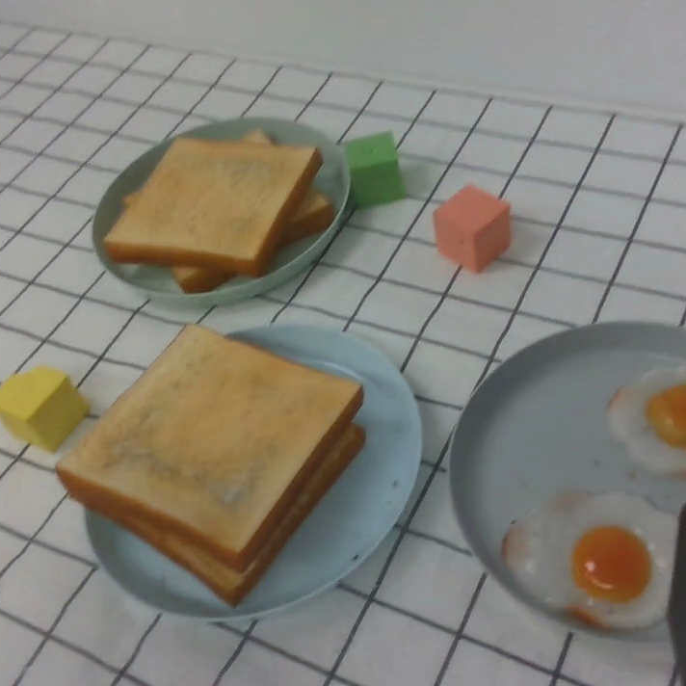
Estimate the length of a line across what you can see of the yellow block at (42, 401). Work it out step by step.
True size ≈ 5.0 cm
Endpoints: (13, 434), (66, 375)
Apparent size = √((66 - 13)² + (434 - 375)²) = 79 px
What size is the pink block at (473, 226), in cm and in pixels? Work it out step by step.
True size ≈ 5.4 cm
Endpoints: (442, 253), (504, 201)
Apparent size = √((504 - 442)² + (253 - 201)²) = 81 px
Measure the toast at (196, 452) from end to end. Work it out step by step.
True size ≈ 11.6 cm
Endpoints: (147, 523), (268, 351)
Apparent size = √((268 - 147)² + (523 - 351)²) = 210 px
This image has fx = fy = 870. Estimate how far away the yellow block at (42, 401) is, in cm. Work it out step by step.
Depth = focal length · true size / apparent size = 870 · 5.0 / 79 = 55.1 cm
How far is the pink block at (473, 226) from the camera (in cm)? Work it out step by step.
Depth = focal length · true size / apparent size = 870 · 5.4 / 81 = 58.0 cm
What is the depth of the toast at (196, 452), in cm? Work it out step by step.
Depth = focal length · true size / apparent size = 870 · 11.6 / 210 = 48.1 cm
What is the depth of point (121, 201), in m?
0.668
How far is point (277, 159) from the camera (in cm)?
62.1
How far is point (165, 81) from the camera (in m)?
0.809
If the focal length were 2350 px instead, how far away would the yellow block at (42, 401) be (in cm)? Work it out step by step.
Depth = focal length · true size / apparent size = 2350 · 5.0 / 79 = 148.7 cm
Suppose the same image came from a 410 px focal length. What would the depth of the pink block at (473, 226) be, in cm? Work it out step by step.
Depth = focal length · true size / apparent size = 410 · 5.4 / 81 = 27.3 cm
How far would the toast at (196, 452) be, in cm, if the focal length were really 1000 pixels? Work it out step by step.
Depth = focal length · true size / apparent size = 1000 · 11.6 / 210 = 55.2 cm
